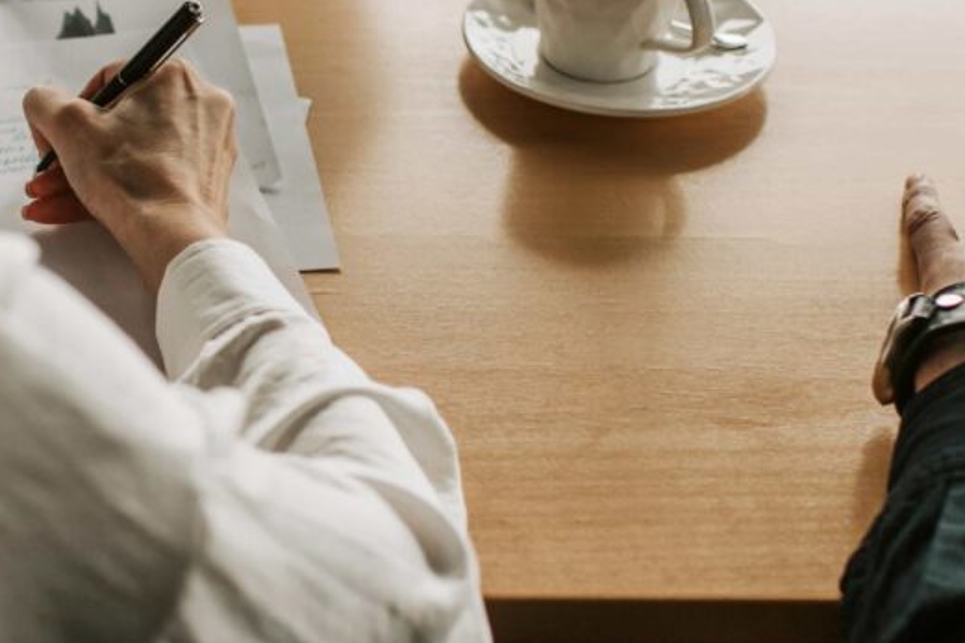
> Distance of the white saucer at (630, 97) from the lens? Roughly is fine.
5 feet
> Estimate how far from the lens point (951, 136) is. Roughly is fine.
5 feet
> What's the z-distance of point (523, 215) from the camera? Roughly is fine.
4 feet
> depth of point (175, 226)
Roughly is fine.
4 feet
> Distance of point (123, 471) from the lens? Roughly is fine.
3 feet
